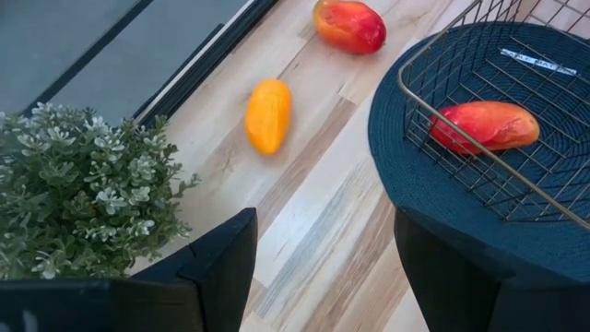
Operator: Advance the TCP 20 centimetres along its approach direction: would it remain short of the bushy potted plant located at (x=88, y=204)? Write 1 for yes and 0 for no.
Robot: 0
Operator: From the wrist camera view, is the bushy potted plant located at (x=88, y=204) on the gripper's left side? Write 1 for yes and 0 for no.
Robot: 1
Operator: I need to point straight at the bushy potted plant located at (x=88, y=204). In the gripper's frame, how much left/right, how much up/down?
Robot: 17.0 centimetres left, then 4.7 centimetres down
